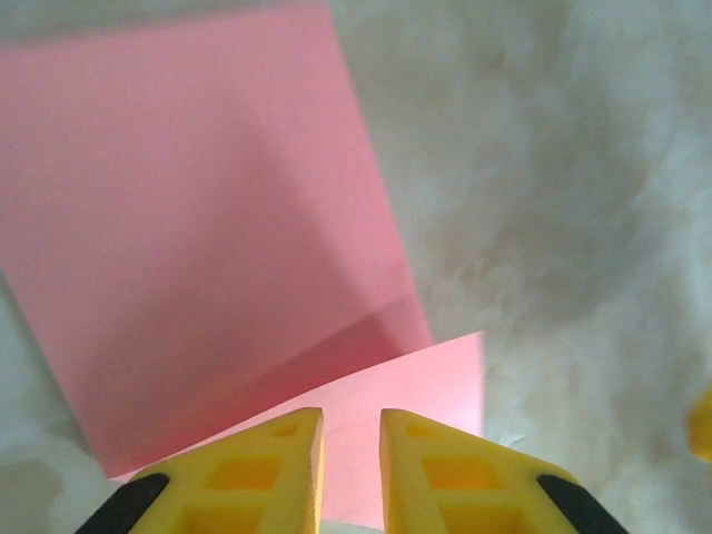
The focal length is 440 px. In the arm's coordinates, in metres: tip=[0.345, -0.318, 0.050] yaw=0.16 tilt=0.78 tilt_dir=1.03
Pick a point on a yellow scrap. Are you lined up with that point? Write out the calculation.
Yellow scrap: at (703, 425)
Spot straight below the gripper: (284, 403)
Error right in the picture ≈ 0.114 m
Error up in the picture ≈ -0.008 m
Picture right, in the arm's axes = (cos(yaw), sin(yaw)) = (cos(0.16), sin(0.16)) = (0.987, 0.159)
Picture up, in the arm's axes = (-sin(yaw), cos(yaw)) = (-0.159, 0.987)
Move = error right × picture right + error up × picture up = 0.114 × (0.987, 0.159) + (-0.008) × (-0.159, 0.987) = (0.114, 0.010) m
Target = tip + move = (0.345, -0.318) + (0.114, 0.010) = (0.459, -0.308) m
Length of the move = √(0.114² + 0.010²) = 0.114 m
Lined up (within 0.02 m)? 0.114 ≥ 0.02, so no
